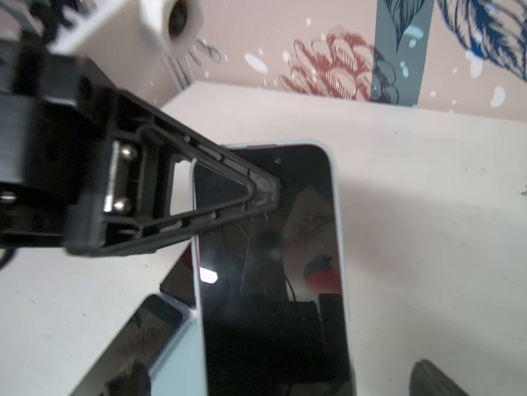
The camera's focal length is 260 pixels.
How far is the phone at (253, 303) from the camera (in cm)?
12.8
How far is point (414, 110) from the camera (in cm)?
46.2
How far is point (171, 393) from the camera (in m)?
0.267
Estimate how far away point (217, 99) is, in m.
0.653
